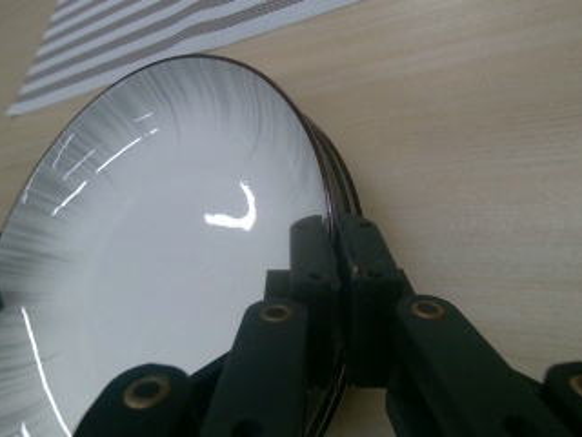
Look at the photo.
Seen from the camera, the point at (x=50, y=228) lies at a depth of 20.2 centimetres.
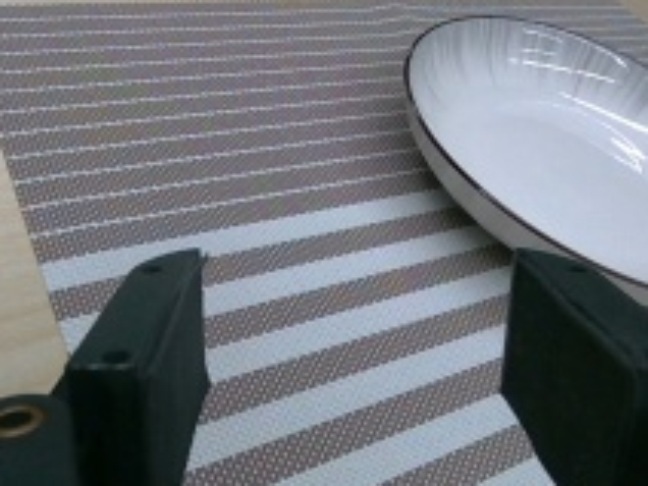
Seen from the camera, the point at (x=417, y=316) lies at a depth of 23.5 centimetres.
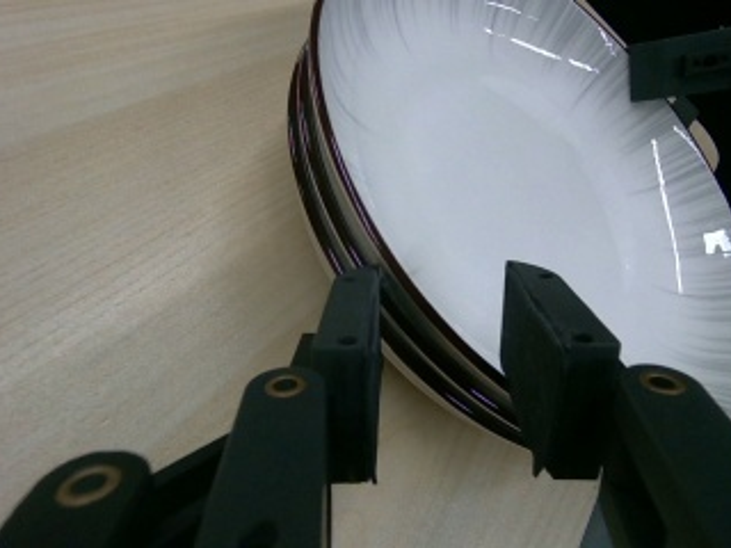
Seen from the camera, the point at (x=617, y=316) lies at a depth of 17.7 centimetres.
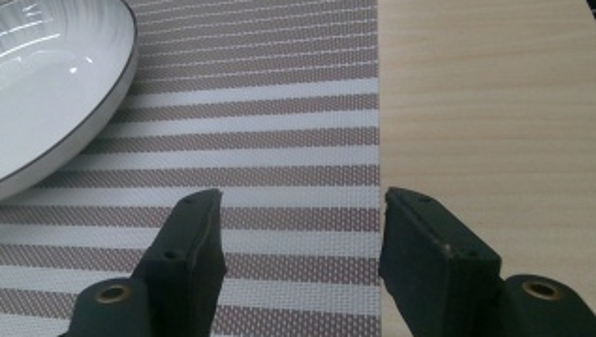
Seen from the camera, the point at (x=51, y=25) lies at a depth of 28.5 centimetres.
